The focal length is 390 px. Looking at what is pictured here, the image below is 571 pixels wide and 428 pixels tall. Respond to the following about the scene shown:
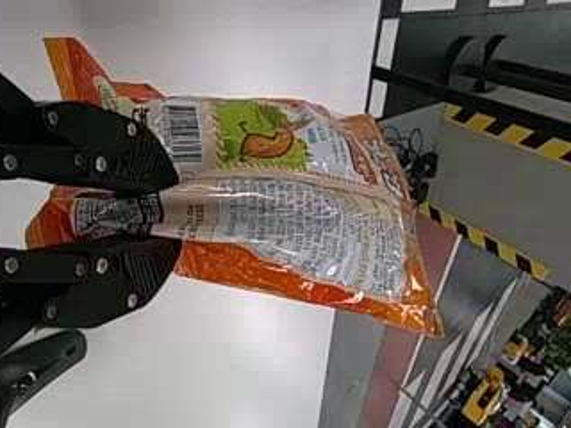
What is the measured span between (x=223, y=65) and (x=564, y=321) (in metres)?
10.927

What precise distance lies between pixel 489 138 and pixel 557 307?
8.635 m

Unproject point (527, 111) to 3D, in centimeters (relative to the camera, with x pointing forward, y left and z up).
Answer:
(110.6, -71.3, 30.3)

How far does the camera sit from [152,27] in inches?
11.51

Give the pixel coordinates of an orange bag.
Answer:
(300,229)

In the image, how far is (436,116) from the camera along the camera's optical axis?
2060 millimetres

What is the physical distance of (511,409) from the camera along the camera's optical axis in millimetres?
9667

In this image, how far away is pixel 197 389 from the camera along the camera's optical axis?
59.0cm

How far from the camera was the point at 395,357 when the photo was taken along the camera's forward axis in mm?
3743

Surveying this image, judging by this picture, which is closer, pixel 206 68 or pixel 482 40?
pixel 206 68

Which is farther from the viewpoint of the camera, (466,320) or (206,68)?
(466,320)

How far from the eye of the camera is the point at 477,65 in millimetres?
1993

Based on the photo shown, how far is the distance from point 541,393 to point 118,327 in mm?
12380

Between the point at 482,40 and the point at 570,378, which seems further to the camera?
the point at 570,378

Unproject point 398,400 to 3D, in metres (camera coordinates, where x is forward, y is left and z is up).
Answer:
(4.560, -1.352, -2.226)

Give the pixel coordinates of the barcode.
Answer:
(182, 134)

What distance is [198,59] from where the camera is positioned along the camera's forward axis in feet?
1.074

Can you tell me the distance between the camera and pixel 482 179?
2.021m

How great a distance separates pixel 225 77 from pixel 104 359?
339 millimetres
